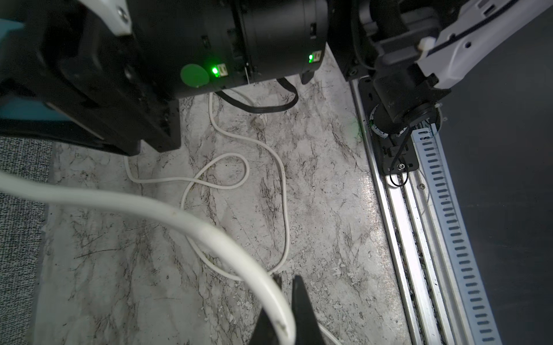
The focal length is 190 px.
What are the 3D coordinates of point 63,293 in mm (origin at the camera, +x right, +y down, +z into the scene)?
(-433, 216, 381)

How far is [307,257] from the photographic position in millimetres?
355

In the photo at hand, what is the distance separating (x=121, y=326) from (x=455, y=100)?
0.766 metres

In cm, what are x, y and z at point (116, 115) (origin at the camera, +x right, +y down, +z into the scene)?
(-7.8, -2.7, 9.1)

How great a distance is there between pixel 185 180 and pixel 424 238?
463mm

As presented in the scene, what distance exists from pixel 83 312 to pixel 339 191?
0.537 meters

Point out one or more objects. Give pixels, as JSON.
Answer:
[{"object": "cord", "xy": [167, 214]}]

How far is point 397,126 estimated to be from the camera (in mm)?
345

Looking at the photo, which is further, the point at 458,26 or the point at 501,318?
the point at 501,318

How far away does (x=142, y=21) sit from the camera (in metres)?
0.092

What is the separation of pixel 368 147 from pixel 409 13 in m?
0.286

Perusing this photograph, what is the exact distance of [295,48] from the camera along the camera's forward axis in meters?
0.111

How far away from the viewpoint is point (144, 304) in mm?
363

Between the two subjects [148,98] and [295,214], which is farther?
[295,214]

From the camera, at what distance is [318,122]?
40.6 cm

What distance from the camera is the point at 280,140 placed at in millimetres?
406

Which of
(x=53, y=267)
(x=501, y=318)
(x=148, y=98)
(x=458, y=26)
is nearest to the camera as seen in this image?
(x=148, y=98)

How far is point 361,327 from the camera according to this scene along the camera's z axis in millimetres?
325
